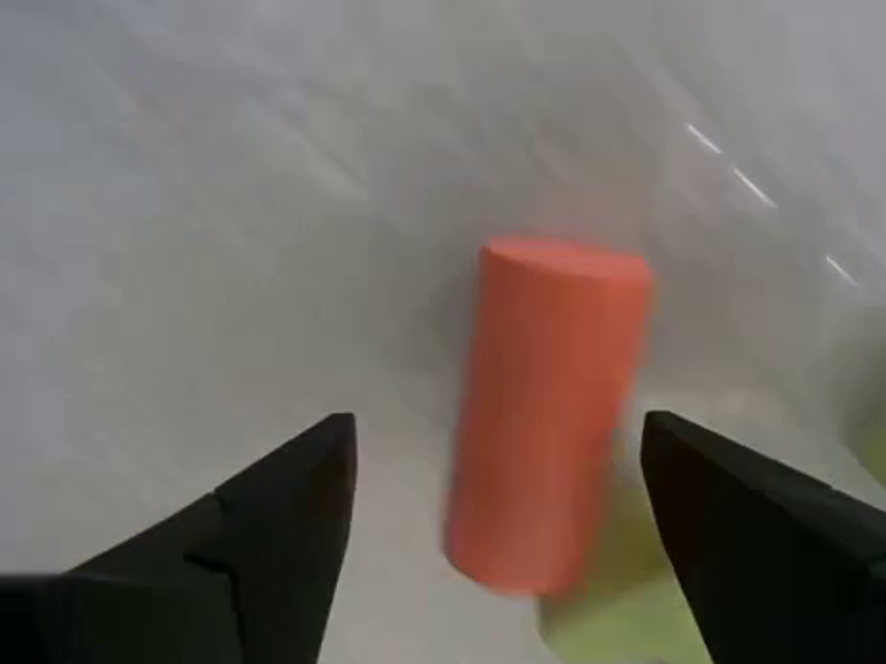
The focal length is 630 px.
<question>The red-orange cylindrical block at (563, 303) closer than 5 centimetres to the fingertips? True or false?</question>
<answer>true</answer>
